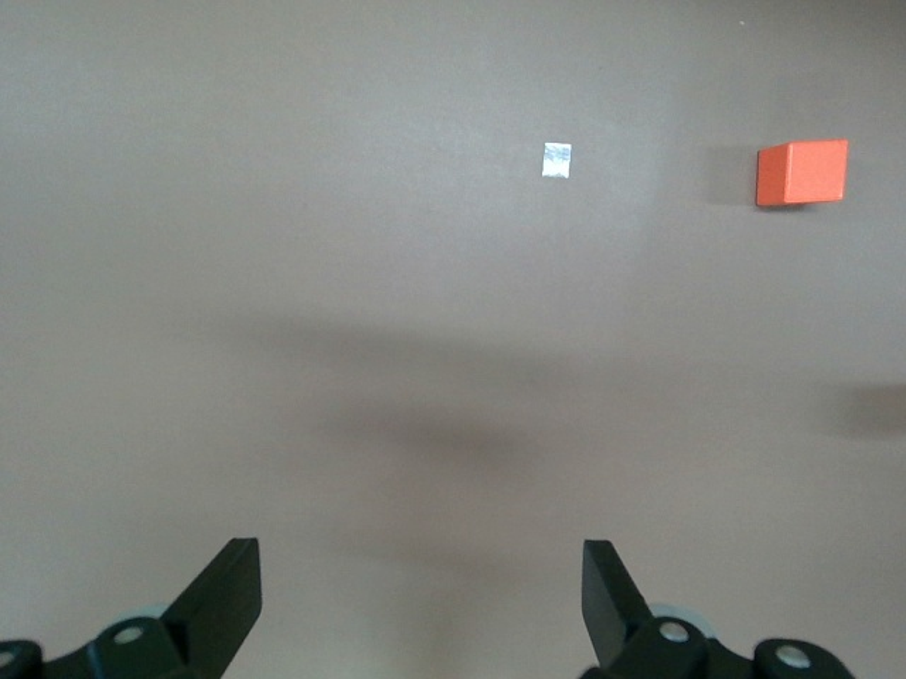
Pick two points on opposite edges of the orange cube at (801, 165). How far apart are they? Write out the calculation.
Real span: about 5.1 cm
Edges: (800, 140), (803, 202)
Span in pixels = sqrt((803 - 800)^2 + (202 - 140)^2) = 62 px
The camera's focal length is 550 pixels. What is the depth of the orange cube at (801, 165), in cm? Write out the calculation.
Distance = focal length * real span / span in pixels = 550 * 5.1 / 62 = 45.2 cm
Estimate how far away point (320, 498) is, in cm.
56.7
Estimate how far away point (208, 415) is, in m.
0.55
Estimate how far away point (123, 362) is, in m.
0.54
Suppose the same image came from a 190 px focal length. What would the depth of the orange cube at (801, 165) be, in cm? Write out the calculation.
Distance = focal length * real span / span in pixels = 190 * 5.1 / 62 = 15.6 cm
